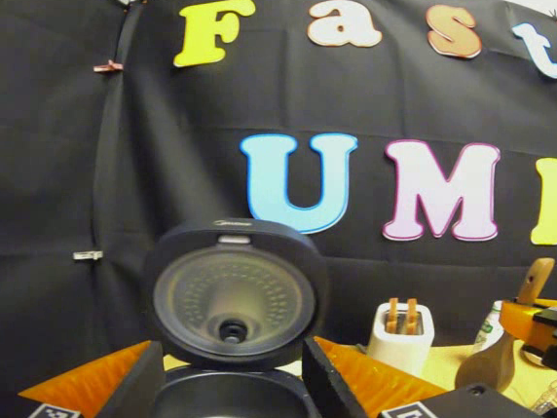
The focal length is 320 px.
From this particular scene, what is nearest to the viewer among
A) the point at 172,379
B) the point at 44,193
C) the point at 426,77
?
the point at 172,379

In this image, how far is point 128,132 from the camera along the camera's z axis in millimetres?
957

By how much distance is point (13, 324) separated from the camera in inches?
22.45

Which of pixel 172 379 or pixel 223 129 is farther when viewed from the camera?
pixel 223 129

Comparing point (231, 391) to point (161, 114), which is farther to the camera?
point (161, 114)

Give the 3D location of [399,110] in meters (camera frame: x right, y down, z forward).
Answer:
(0.367, -0.321, 0.830)

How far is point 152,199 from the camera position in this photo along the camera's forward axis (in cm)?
95.7

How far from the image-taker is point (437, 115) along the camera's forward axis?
0.804m

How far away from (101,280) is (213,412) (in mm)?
755

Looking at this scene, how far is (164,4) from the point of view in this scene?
3.081 feet

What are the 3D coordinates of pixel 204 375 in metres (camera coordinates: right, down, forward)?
(-0.099, 0.279, 0.387)

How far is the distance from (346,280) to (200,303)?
0.566 m

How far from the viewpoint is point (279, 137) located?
88.6 cm

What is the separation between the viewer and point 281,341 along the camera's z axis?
0.412 metres

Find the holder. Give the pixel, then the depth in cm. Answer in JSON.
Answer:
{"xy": [401, 344], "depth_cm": 52.0}

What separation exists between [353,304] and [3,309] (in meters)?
1.002

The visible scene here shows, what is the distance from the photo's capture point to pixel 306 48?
34.11 inches

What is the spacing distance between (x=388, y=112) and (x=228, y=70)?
522mm

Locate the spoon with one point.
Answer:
(486,360)
